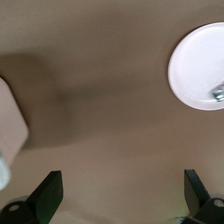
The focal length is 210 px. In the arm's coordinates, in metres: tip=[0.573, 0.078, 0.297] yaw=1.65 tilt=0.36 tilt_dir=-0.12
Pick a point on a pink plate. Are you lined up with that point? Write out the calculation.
Pink plate: at (200, 60)
Spot straight below the gripper: (140, 60)
Error right in the image: about 0.125 m
Error up in the image: about 0.002 m
Image right, in the arm's axes = (cos(yaw), sin(yaw)) = (cos(1.65), sin(1.65)) = (-0.079, 0.997)
Image up, in the arm's axes = (-sin(yaw), cos(yaw)) = (-0.997, -0.079)
Move = error right * image right + error up * image up = 0.125 * (-0.079, 0.997) + 0.002 * (-0.997, -0.079) = (-0.012, 0.124) m
Goal = tip + move = (0.573, 0.078) + (-0.012, 0.124) = (0.561, 0.202) m
Length of the move = sqrt((-0.012)^2 + 0.124^2) = 0.125 m
Lined up (within 0.02 m)? 0.125 >= 0.02, so no
